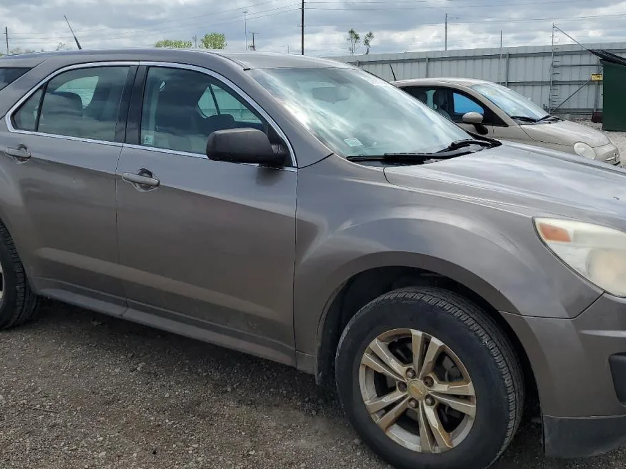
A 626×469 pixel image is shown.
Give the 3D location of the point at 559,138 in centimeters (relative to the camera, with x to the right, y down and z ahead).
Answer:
(282, -111, 772)

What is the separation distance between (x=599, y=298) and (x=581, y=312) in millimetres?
81

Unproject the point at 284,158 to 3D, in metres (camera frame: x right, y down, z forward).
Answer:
(-0.13, -0.34, 3.03)

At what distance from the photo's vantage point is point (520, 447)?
120 inches

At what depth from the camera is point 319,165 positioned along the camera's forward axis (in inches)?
117

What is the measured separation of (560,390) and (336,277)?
96cm

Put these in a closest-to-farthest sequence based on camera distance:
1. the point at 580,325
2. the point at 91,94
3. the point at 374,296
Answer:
the point at 580,325
the point at 374,296
the point at 91,94

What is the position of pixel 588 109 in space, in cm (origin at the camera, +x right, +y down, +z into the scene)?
(1038, -471, 2533)

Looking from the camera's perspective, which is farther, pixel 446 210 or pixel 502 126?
pixel 502 126

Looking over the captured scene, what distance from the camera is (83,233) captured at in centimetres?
370

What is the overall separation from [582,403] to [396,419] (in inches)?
29.2

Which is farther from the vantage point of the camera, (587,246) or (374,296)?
(374,296)

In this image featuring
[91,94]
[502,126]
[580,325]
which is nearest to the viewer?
[580,325]

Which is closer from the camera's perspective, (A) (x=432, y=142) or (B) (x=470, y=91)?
(A) (x=432, y=142)

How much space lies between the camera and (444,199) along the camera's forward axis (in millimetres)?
2665

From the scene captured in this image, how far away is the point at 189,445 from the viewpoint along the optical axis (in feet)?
10.2

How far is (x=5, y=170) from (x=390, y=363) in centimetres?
265

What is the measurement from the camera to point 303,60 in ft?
12.5

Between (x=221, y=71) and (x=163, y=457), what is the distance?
1.82 meters

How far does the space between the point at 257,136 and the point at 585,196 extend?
54.5 inches

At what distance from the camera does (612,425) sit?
8.16ft

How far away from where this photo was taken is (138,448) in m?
3.08

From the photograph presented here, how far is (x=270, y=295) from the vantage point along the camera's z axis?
10.1ft
